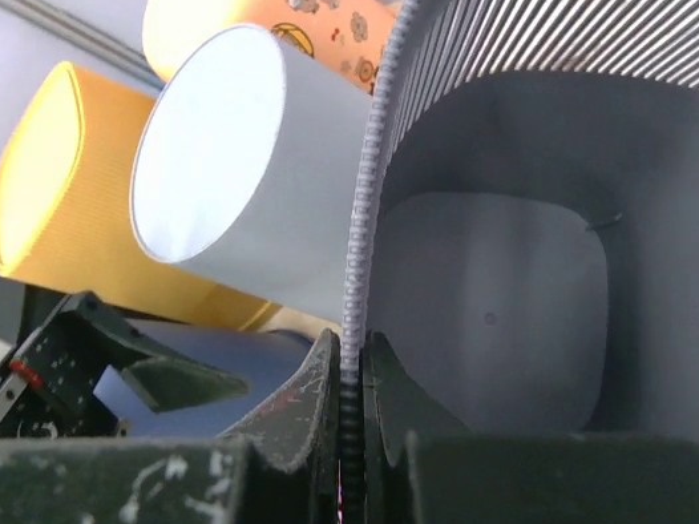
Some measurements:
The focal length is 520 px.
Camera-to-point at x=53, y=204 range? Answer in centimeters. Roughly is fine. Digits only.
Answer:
48
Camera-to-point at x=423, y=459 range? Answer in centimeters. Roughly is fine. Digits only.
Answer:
3
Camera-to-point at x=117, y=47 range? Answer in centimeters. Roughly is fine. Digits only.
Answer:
90
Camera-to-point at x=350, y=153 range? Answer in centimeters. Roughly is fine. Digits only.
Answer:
37
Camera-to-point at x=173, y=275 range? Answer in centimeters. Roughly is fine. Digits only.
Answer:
56
